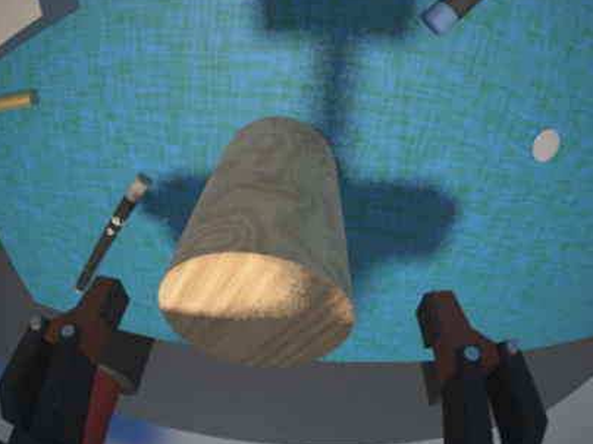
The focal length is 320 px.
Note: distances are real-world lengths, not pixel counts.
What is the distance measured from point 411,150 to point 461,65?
0.151ft

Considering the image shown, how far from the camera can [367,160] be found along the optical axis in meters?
0.15

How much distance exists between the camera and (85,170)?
154mm

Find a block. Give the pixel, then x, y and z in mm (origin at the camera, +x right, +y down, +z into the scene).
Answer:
(8, 2), at (-121, -86, 72)

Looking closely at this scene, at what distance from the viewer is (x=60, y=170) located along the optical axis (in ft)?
0.51

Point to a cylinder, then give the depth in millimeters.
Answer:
(264, 254), 69 millimeters

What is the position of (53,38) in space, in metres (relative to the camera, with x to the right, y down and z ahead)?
(-0.119, -0.085, 0.108)

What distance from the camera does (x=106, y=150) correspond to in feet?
0.48

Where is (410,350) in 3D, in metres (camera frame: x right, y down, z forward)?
(0.097, 0.113, 0.254)

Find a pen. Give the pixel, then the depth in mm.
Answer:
[113,229], 168 mm

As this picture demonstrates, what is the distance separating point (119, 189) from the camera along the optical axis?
16.1 centimetres

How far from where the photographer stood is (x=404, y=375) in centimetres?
203.2

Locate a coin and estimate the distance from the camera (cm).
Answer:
(545, 144), 13.1 cm

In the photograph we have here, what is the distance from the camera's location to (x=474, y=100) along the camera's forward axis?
124mm

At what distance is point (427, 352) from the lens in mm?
258

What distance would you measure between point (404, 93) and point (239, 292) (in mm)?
105

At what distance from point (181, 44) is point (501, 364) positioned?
6.40 inches
